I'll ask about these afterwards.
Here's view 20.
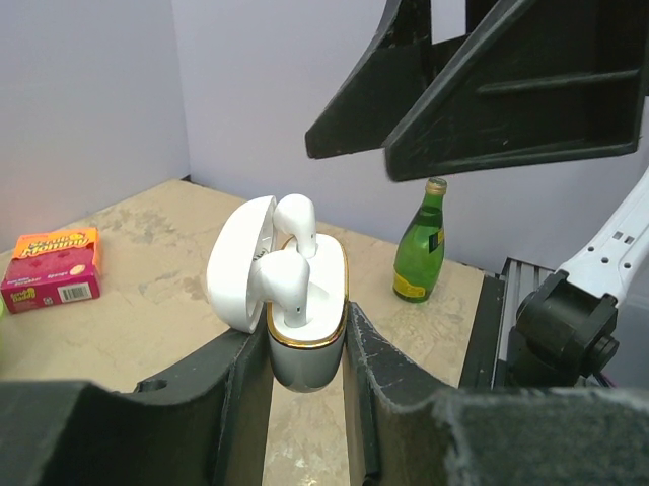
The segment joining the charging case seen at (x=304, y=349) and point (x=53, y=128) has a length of 73.2 cm.
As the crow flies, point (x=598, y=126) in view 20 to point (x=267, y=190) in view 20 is 78.8 cm.
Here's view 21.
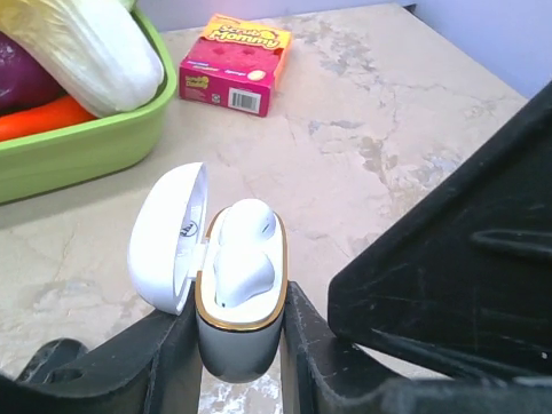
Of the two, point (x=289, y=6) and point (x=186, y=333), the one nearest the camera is point (x=186, y=333).
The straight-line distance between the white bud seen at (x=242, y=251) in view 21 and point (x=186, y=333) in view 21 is 2.5 cm.
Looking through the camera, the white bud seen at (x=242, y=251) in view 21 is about 11.3 cm away.
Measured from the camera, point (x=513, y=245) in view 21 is 6.7 cm away.
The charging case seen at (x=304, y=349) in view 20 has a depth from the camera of 10.2 cm.
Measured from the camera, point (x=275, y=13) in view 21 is 68.5 cm away.
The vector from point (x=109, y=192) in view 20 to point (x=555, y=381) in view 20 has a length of 80.0 cm.
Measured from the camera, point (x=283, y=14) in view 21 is 69.4 cm away.
